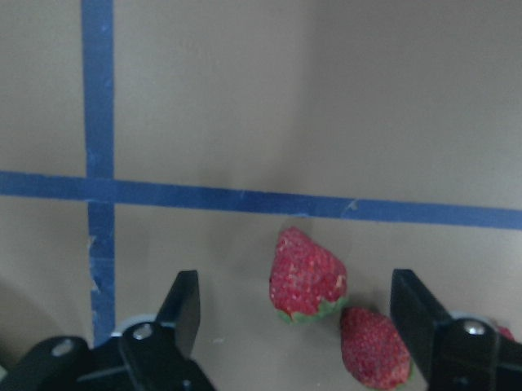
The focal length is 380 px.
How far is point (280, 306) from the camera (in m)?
0.15
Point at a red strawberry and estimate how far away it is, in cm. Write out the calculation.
Position in the image: (308, 276)
Edges: (308, 237), (308, 320)
Apparent span = 320 - 237 = 83 px
Real span ≈ 3.2 cm
Distance = focal length * real span / apparent span = 380 * 3.2 / 83 = 14.7 cm
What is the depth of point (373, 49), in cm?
13.6
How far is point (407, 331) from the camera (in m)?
0.13
